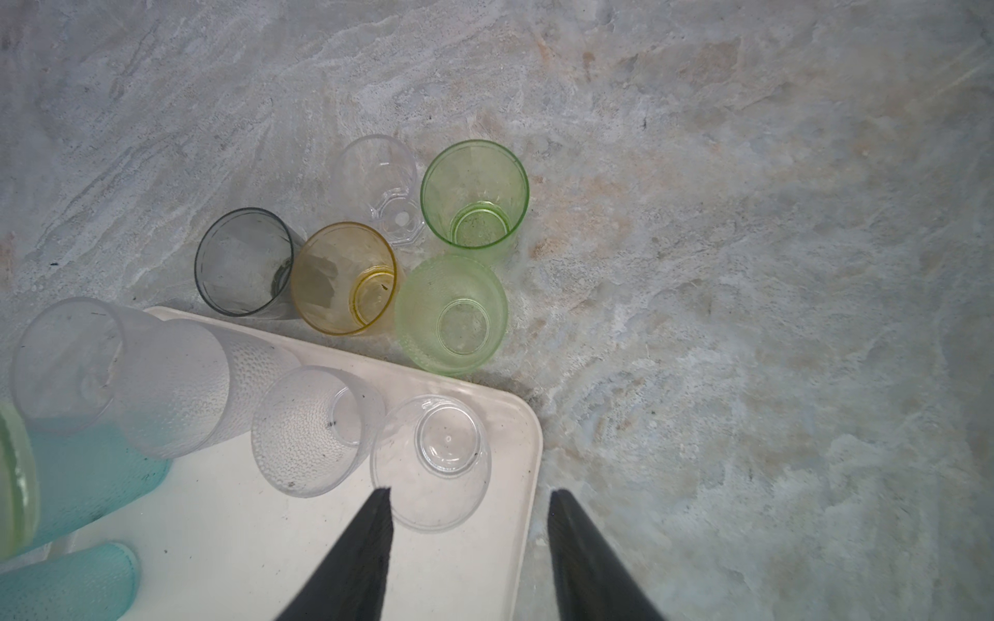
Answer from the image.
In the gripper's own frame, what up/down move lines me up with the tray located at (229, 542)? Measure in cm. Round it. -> 20 cm down
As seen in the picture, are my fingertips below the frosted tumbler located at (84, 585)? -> no
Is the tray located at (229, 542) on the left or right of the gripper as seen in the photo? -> left
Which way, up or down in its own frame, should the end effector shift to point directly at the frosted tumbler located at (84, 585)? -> down
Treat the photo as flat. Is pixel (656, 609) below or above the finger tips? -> below
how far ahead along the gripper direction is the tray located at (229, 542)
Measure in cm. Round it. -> approx. 12 cm
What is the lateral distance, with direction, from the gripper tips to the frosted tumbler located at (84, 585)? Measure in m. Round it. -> 0.28 m to the left
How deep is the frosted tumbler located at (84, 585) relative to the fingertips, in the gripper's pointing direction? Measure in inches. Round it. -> approx. 3 in
